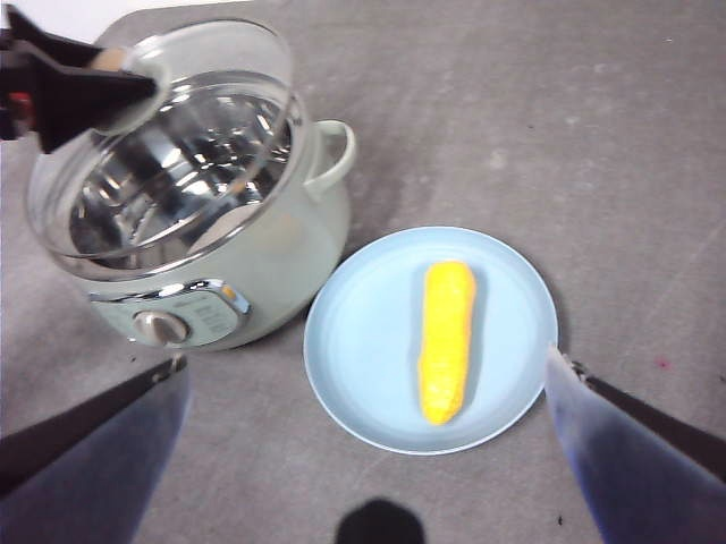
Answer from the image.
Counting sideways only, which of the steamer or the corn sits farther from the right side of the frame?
the steamer
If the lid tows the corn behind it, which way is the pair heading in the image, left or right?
left
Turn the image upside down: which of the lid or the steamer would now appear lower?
the lid
